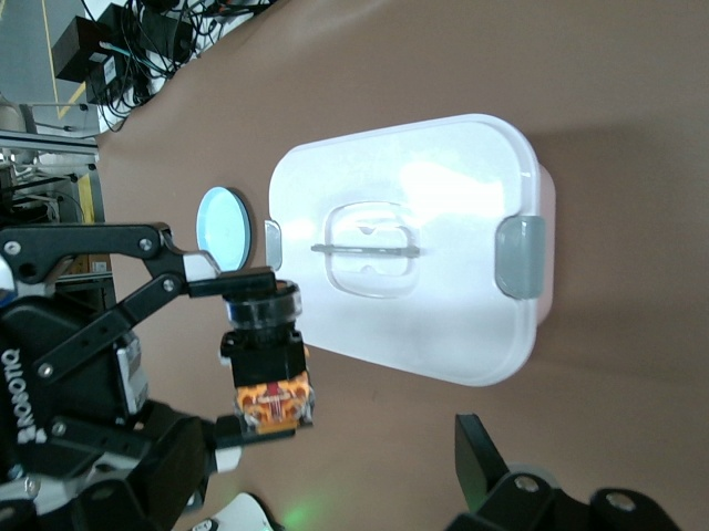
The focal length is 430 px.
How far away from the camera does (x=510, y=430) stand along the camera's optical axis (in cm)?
51.3

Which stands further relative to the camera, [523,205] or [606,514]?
[523,205]

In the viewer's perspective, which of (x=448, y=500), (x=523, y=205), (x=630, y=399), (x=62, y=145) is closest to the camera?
(x=523, y=205)

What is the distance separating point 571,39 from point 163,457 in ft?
1.650

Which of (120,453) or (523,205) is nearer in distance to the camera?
(120,453)

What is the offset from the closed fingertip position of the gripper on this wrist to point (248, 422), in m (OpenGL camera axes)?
(-0.039, -0.011, -0.032)

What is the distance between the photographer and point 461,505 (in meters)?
0.560

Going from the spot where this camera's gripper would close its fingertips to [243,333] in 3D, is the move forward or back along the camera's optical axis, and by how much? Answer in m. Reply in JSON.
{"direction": "forward", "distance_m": 0.031}

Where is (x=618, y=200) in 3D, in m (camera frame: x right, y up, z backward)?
(0.257, 0.065, -0.417)

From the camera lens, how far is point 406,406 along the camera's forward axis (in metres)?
0.606

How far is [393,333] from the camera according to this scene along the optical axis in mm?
420

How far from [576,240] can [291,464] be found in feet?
2.066

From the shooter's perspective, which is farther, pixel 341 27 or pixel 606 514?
pixel 341 27

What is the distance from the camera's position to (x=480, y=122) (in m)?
0.346

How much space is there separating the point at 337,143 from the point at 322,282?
150 mm

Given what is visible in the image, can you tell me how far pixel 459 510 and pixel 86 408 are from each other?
1.719ft

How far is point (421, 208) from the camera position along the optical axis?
38.7cm

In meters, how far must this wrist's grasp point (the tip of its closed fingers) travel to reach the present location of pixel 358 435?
0.548

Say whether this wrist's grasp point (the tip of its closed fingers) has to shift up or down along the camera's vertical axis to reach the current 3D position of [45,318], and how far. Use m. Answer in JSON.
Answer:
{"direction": "up", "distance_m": 0.038}

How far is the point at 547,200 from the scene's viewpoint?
16.61 inches

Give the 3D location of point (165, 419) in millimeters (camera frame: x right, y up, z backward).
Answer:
(-95, -76, -211)

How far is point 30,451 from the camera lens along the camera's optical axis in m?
0.184

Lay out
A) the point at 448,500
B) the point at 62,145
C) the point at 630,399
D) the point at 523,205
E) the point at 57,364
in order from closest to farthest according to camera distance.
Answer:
the point at 57,364 → the point at 523,205 → the point at 630,399 → the point at 448,500 → the point at 62,145

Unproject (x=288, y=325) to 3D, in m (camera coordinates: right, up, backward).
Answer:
(-0.031, -0.027, -0.196)

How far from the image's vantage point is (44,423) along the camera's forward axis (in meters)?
0.183

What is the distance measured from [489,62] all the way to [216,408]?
2.756 ft

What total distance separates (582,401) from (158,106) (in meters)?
1.058
